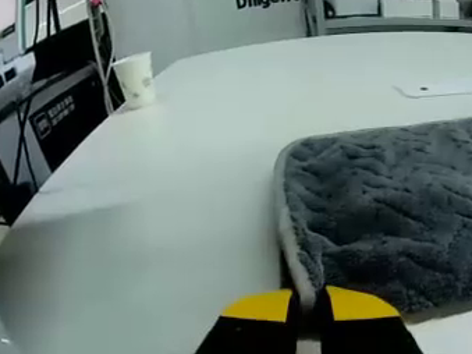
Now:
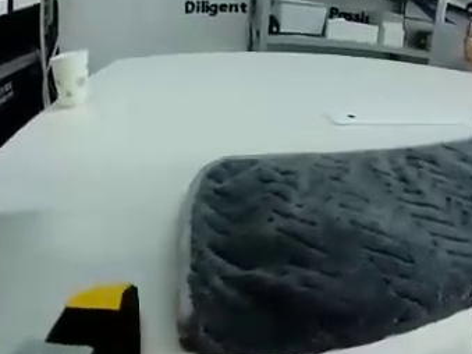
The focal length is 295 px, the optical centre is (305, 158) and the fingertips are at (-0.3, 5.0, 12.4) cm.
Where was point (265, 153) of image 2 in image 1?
[343, 131]
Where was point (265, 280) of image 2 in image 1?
[362, 254]
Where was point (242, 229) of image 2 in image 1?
[336, 204]
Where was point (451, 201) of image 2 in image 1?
out of view
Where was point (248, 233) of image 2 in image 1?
[343, 208]
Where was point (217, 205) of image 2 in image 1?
[308, 183]
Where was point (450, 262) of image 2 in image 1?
out of view
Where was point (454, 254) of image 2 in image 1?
out of view
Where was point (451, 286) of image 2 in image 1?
out of view
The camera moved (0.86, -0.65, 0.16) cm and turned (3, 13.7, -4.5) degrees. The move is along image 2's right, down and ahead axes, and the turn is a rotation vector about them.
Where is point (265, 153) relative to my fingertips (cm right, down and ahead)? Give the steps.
Match in image 1: (343, 131)
Lens distortion: small
Without the rotation = (343, 131) rotated by (-3, -13.7, 4.5) degrees = (274, 147)
Shift in x = 274 - 265 = 9 px, too small to triangulate
Estimated depth ≈ 25.4 cm
Right of the camera = (x - centre x) * depth / focal length = (265 - 305) * 25.4 / 295 = -3.4 cm
Down from the camera = (y - centre y) * depth / focal length = (153 - 158) * 25.4 / 295 = -0.4 cm
From the fingertips = (right, down, depth) - fingertips = (-3.4, -0.4, 25.4) - (-0.3, 5.0, 12.4) = (-3.1, -5.4, 13.0) cm
Between the fingers? no
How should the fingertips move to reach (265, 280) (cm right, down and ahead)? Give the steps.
Match in image 1: (362, 254)
Lens distortion: too large to triangulate
Estimated depth ≈ 13.4 cm
Right of the camera ≈ -2.0 cm
Down from the camera ≈ 5.9 cm
From the fingertips = (right, down, depth) - fingertips = (-2.0, 5.9, 13.4) - (-0.3, 5.0, 12.4) = (-1.7, 0.9, 1.0) cm
Between the fingers? maybe
